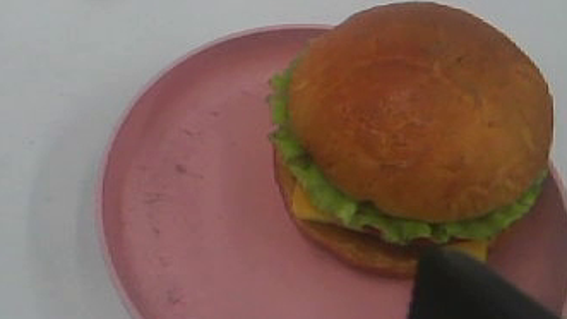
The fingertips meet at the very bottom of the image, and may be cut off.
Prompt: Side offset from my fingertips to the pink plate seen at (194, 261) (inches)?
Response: right 0.8 inches

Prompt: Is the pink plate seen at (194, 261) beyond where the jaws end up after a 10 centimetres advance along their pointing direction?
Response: yes

